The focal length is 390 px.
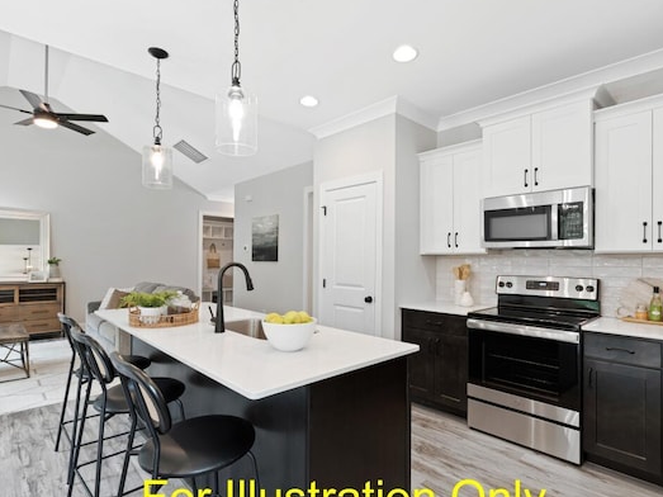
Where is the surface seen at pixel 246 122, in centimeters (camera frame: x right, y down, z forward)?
(-45, -67, 208)

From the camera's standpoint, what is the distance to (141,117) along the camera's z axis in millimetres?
5818

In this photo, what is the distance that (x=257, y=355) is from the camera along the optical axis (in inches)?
66.1

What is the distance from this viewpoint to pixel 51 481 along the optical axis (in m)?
2.32

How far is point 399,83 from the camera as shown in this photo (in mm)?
3084

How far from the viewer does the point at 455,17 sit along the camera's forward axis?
7.42 ft

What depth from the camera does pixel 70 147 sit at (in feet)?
21.7

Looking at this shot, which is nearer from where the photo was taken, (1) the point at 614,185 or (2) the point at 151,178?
(1) the point at 614,185

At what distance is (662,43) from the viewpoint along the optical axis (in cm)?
241

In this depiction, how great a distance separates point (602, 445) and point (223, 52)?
137 inches

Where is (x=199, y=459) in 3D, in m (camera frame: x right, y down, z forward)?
(-0.47, 0.76, 1.40)

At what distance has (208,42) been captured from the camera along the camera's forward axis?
259 cm

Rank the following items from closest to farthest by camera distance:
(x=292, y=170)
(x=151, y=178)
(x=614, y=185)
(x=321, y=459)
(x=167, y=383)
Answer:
(x=321, y=459) → (x=167, y=383) → (x=614, y=185) → (x=151, y=178) → (x=292, y=170)

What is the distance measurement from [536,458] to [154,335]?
2.50 meters

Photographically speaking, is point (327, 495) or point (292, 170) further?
point (292, 170)

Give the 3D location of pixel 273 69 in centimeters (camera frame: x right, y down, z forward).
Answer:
(-43, -134, 294)

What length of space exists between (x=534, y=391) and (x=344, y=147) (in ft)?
8.70

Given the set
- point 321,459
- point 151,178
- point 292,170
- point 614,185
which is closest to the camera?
point 321,459

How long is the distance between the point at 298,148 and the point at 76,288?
14.6 ft

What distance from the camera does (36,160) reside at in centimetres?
630

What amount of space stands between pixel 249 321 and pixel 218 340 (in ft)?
2.19

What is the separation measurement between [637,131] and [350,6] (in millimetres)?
1969

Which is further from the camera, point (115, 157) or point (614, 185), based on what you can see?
point (115, 157)
